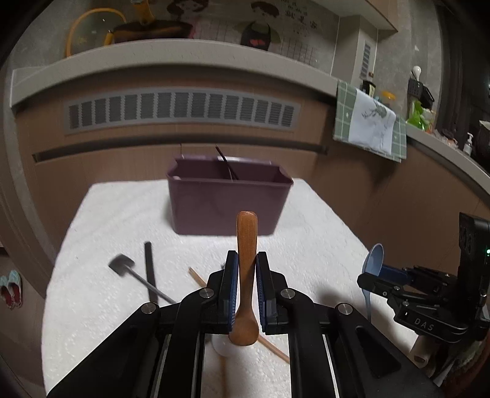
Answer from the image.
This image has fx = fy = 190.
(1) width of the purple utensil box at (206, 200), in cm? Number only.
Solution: 17.4
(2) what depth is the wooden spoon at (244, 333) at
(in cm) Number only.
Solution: 9.6
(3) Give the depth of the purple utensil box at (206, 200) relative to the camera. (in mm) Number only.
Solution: 264
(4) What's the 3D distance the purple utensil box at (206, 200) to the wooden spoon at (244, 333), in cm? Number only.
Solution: 19.7
